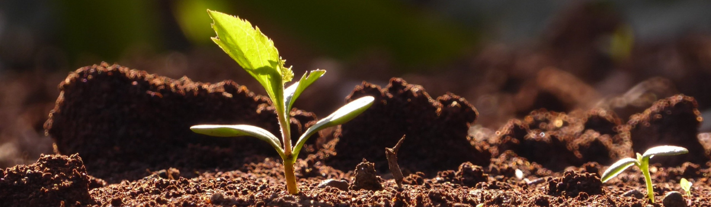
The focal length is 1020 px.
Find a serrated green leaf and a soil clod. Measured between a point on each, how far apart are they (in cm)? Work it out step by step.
Serrated green leaf: pixel (252, 53), depth ~ 22.6 cm
Soil clod: pixel (575, 184), depth ~ 24.7 cm
Difference in the image plane ~ 8.1 cm
Depth difference = 24.7 - 22.6 = 2.1 cm
Distance = sqrt(difference in the image plane**2 + depth difference**2) = sqrt(8.1**2 + 2.1**2) = 8.4 cm
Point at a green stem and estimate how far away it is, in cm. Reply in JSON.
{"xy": [287, 151], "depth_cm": 23.1}
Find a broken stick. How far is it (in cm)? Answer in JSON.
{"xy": [394, 162], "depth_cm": 24.4}
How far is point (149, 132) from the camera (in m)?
0.282
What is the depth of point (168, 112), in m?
0.286
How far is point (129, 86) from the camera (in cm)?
28.4
